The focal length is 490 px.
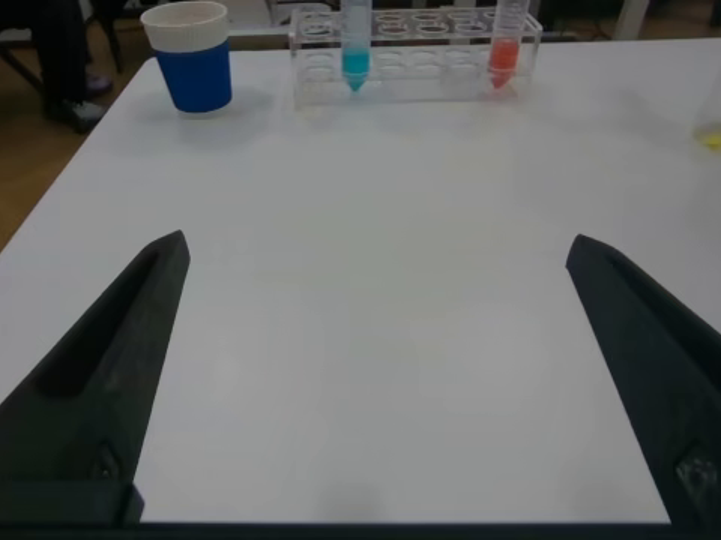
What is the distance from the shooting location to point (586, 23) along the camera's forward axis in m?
2.896

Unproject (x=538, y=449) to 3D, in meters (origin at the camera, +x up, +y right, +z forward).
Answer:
(-0.086, 0.085, 0.235)

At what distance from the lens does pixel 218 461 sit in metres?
0.228

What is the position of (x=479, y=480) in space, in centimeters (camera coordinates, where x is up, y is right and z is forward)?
(-9.6, 5.4, 22.3)

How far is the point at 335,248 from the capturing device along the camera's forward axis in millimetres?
338

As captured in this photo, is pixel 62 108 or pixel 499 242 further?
pixel 62 108

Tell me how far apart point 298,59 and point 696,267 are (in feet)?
1.304

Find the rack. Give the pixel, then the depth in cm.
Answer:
[416,60], 53.4 cm

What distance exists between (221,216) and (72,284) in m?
0.111

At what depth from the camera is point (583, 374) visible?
0.265 meters

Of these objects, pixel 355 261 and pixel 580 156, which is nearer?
pixel 355 261

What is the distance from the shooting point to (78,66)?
1.890 metres

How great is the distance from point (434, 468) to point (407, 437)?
1.9 cm

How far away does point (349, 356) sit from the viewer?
27.3 centimetres

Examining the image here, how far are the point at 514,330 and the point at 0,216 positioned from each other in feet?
5.856

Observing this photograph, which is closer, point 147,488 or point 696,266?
point 147,488

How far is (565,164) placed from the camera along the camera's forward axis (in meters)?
0.417

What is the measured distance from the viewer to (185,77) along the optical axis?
0.440 meters
